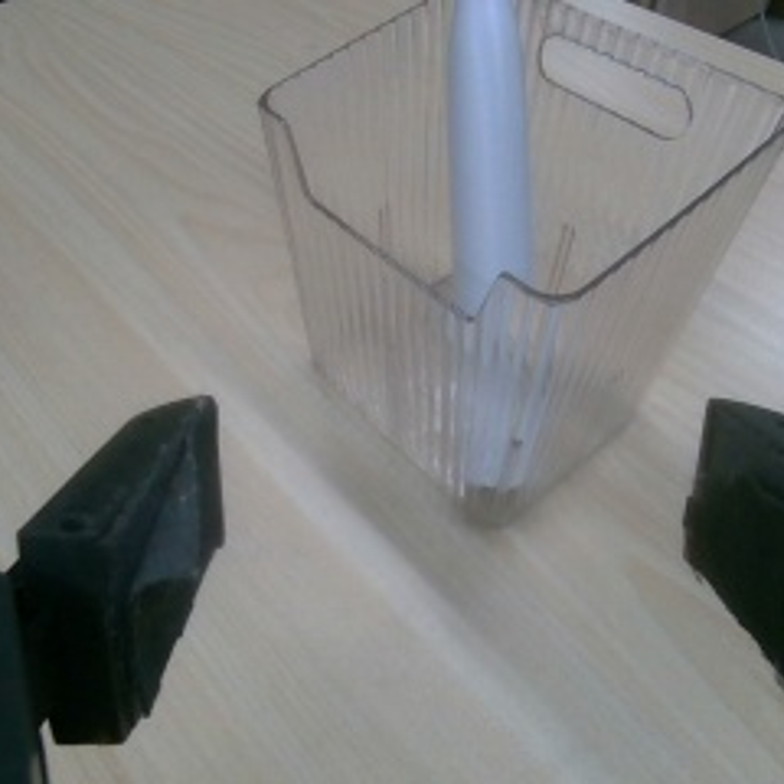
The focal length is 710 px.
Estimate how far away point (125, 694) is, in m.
0.069
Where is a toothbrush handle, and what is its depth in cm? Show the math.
Pixel: (485, 135)
Edge pixels: (452, 158), (527, 156)
Size in the image = √((527 − 452)² + (158 − 156)²) = 75 px
Physical size ≈ 2.2 cm
Depth = focal length × physical size / size in the image = 710 × 2.2 / 75 = 20.8 cm
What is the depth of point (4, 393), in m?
0.262
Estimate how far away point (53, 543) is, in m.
0.065
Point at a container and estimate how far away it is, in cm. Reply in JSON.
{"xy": [517, 311], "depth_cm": 14.9}
